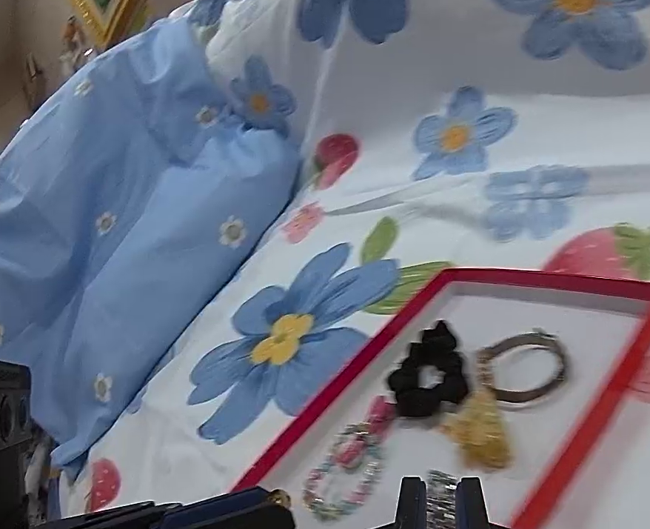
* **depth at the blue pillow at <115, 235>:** 812 millimetres
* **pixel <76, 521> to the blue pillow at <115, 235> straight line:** 711 millimetres
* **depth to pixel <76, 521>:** 181 millimetres
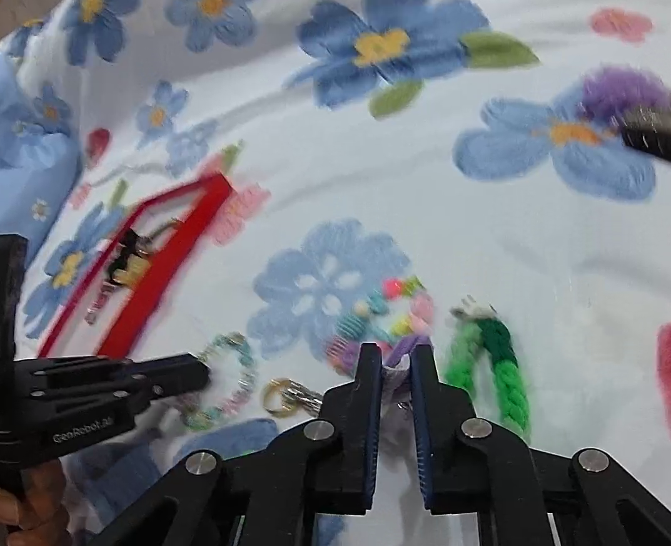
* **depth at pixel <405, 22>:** 436 millimetres
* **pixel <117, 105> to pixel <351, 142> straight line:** 612 millimetres
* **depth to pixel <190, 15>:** 503 millimetres
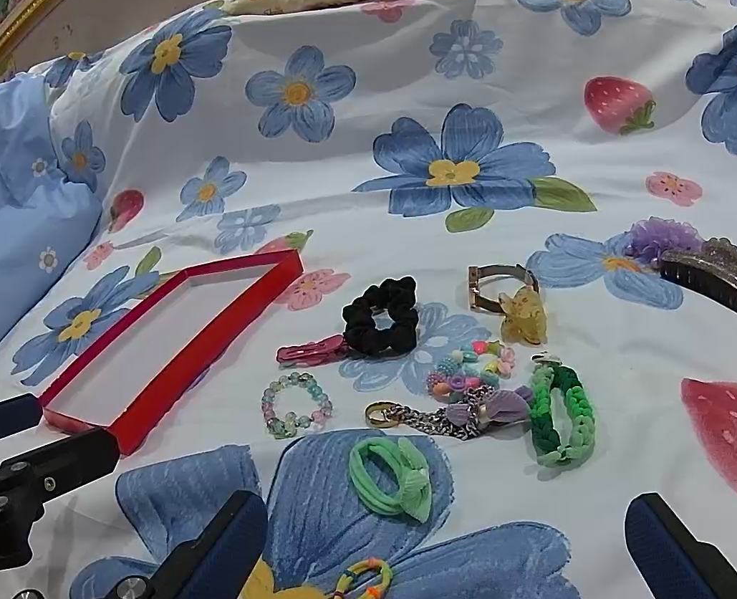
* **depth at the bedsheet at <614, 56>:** 537 millimetres
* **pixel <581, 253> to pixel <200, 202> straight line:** 627 millimetres
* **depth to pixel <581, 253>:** 393 millimetres
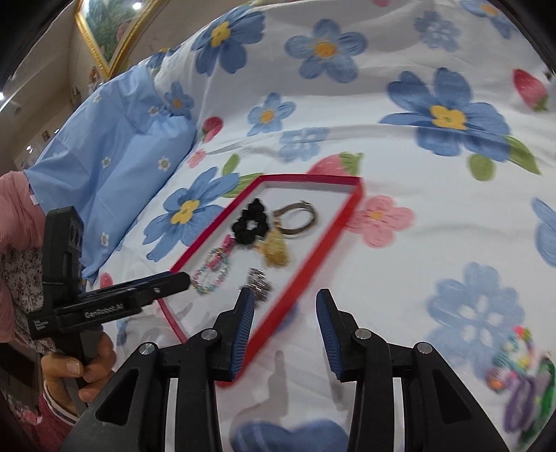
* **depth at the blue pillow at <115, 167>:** 582 millimetres
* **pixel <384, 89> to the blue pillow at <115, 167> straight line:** 872 millimetres
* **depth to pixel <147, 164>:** 572 millimetres
